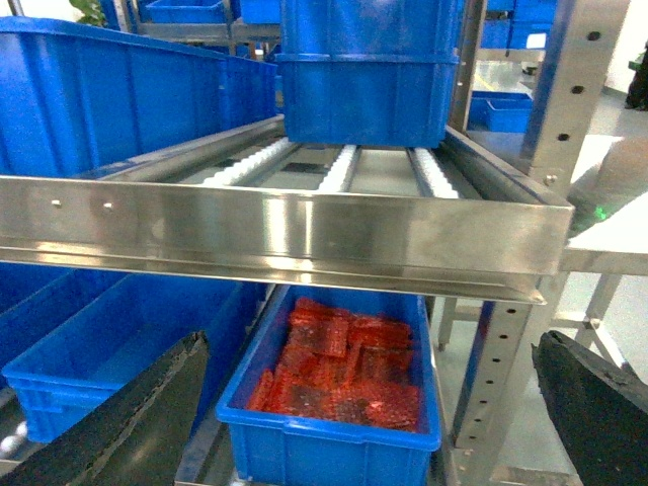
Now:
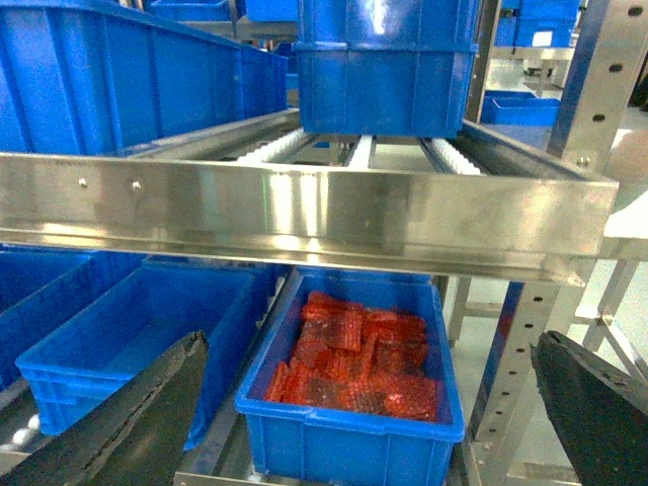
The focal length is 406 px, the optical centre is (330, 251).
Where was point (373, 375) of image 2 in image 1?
[356, 381]
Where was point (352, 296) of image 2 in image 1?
[339, 302]
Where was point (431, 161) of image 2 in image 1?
[412, 171]
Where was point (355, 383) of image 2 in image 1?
[339, 390]
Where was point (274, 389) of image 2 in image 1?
[258, 397]
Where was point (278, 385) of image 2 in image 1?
[262, 392]
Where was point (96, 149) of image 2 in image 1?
[72, 167]
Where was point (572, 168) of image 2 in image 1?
[534, 189]
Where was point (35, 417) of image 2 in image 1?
[23, 425]
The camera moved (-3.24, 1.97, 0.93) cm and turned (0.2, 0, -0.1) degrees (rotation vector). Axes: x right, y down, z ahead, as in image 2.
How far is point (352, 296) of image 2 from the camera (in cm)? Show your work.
Match in image 1: (339, 302)
Lens distortion: small
Without the rotation = (339, 302) rotated by (-0.2, 0, 0.1) degrees = (339, 303)
Shift in x = 339 - 352 = -13 px
Pixels from centre = 339 - 330 = 9 px
Depth = (focal length · move right - pixels from centre · move ahead) / shift = (406 · (-3.24) - 9 · 0.93) / (-13) = (-1315.44 - 8.37) / (-13) = -1323.81 / (-13) = 101.8 cm
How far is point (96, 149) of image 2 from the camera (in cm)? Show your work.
Match in image 1: (72, 167)
Lens distortion: small
Without the rotation = (72, 167) rotated by (-0.2, 0, 0.1) degrees = (72, 168)
Shift in x = 72 - 96 = -24 px
Pixels from centre = 72 - 330 = -258 px
Depth = (focal length · move right - pixels from centre · move ahead) / shift = (406 · (-3.24) - (-258) · 0.93) / (-24) = (-1315.44 - (-239.94)) / (-24) = -1075.5 / (-24) = 44.8 cm
